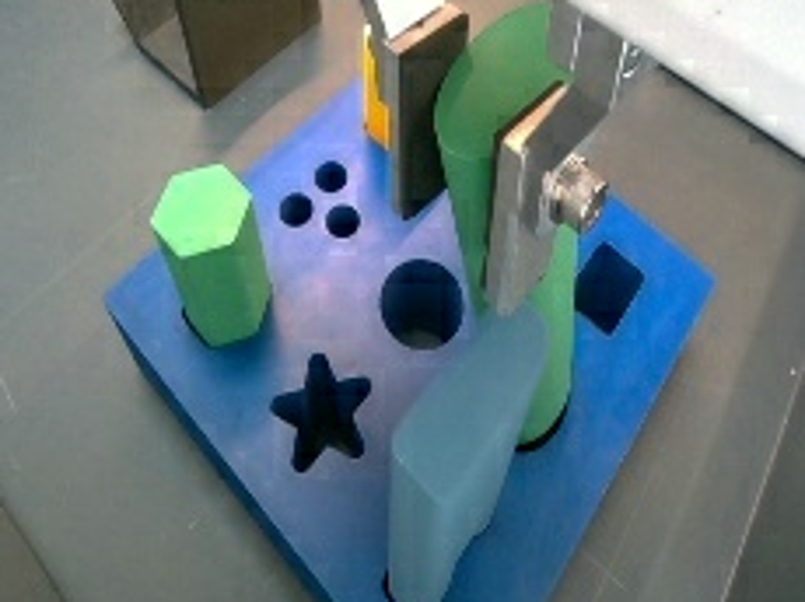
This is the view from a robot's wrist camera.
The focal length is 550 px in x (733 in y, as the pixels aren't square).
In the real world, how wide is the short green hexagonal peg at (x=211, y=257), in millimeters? 38 millimeters
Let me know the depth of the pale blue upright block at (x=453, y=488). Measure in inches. 5.9 inches
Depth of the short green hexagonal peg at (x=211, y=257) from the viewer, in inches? 8.8 inches
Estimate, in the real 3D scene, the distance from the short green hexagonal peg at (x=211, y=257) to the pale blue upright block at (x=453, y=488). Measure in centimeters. 13.4 centimeters
